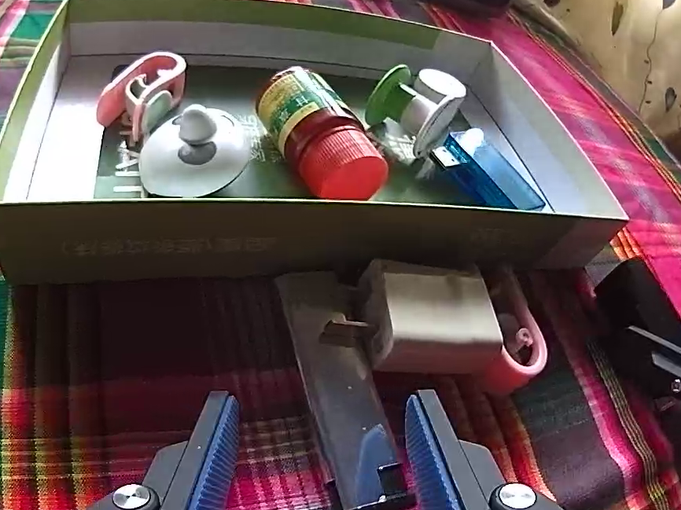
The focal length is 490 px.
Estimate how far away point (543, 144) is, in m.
0.230
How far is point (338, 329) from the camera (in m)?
0.140
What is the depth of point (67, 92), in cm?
18.9
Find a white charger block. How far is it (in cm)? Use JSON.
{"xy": [431, 327], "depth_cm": 13.8}
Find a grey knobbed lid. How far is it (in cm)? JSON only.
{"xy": [191, 150], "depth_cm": 15.5}
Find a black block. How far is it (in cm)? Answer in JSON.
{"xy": [631, 295], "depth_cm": 17.7}
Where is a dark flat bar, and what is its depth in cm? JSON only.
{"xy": [344, 413], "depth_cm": 12.8}
